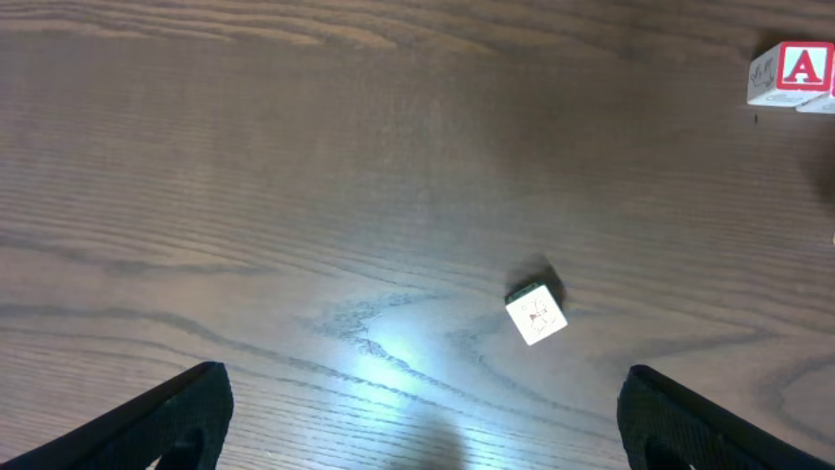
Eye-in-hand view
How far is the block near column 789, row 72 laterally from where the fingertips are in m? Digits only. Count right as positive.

0.225

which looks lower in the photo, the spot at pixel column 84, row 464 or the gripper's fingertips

the spot at pixel column 84, row 464

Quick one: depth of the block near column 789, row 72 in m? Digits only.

0.256

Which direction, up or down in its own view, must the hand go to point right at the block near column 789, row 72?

up

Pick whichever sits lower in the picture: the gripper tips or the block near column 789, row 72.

the gripper tips

